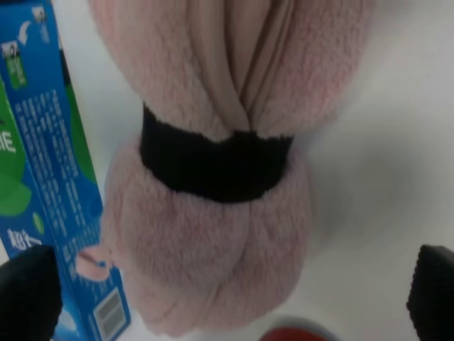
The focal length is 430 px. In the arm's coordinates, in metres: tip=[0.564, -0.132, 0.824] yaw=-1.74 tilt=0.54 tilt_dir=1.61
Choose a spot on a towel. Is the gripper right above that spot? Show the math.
Towel: at (213, 241)
Spot straight below the gripper: (343, 152)
Offset right in the image ≈ -0.024 m
Offset up in the image ≈ -0.010 m
Image right, in the arm's axes = (cos(yaw), sin(yaw)) = (cos(-1.74), sin(-1.74)) = (-0.168, -0.986)
Image up, in the arm's axes = (-sin(yaw), cos(yaw)) = (0.986, -0.168)
Move = offset right × image right + offset up × image up = -0.024 × (-0.168, -0.986) + (-0.010) × (0.986, -0.168) = (-0.006, 0.025) m
Target = tip + move = (0.564, -0.132) + (-0.006, 0.025) = (0.558, -0.107) m
Length of the move = √((-0.006)² + 0.025²) = 0.026 m
Lined up (within 0.02 m)? 0.026 ≥ 0.02, so no
